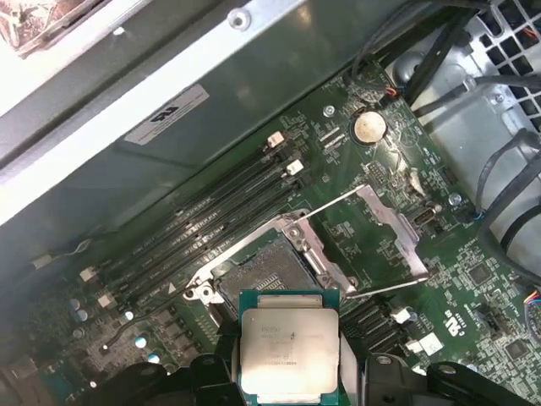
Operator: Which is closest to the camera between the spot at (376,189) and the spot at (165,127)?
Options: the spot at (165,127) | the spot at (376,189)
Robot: the spot at (165,127)
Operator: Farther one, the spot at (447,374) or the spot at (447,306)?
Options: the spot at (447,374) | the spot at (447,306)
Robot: the spot at (447,306)
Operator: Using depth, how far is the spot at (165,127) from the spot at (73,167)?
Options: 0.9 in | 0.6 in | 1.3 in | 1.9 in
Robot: 1.9 in
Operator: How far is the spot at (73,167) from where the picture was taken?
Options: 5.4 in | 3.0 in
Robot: 3.0 in
